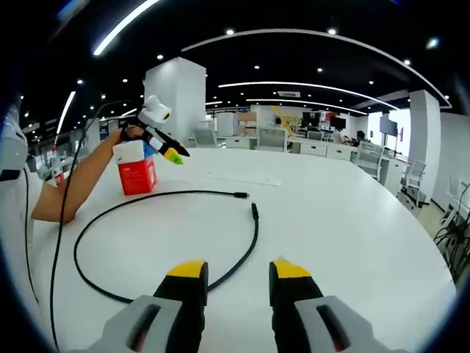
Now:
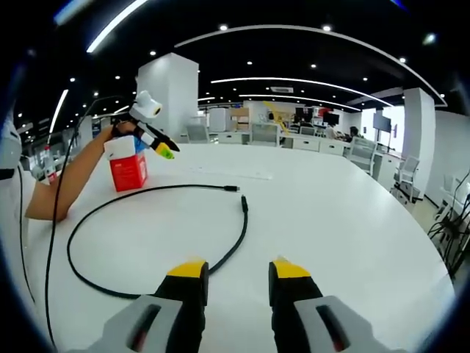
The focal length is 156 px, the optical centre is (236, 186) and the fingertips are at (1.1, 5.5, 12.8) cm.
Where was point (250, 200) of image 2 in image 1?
[260, 207]
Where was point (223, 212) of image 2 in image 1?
[233, 219]
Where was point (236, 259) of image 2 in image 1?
[246, 268]
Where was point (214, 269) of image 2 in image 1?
[222, 279]
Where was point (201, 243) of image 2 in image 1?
[211, 251]
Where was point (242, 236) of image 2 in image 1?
[253, 244]
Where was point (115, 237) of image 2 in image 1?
[122, 241]
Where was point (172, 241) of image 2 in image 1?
[181, 248]
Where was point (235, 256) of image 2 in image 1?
[245, 265]
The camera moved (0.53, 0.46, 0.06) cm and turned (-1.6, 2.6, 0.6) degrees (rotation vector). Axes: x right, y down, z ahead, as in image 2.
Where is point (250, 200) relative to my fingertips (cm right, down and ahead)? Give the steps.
Same point in image 1: (260, 207)
Lens distortion: small
Corrected for the turn = (260, 207) rotated by (1.6, -2.6, -0.6) degrees = (253, 202)
Parallax in x = 253 − 250 = 3 px, too small to triangulate
Depth by eye ≈ 31.5 cm
Right of the camera = (x − centre x) × depth ÷ focal length = (250 − 236) × 31.5 ÷ 156 = 2.8 cm
Down from the camera = (y − centre y) × depth ÷ focal length = (200 − 186) × 31.5 ÷ 156 = 2.8 cm
Offset = (right, down, depth) − fingertips = (2.8, 2.8, 31.5) − (1.1, 5.5, 12.8) = (1.7, -2.7, 18.7) cm
Would the fingertips close on that exact spot? no
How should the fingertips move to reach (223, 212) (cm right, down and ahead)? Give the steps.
Same point in image 1: (233, 219)
Lens distortion: small
Corrected for the turn = (233, 219) rotated by (1.6, -2.6, -0.6) degrees = (226, 215)
Parallax in x = 226 − 223 = 3 px, too small to triangulate
Depth by eye ≈ 27.5 cm
Right of the camera ≈ -2.4 cm
Down from the camera ≈ 4.7 cm
Offset = (right, down, depth) − fingertips = (-2.4, 4.7, 27.5) − (1.1, 5.5, 12.8) = (-3.5, -0.8, 14.7) cm
Would the fingertips close on that exact spot? no
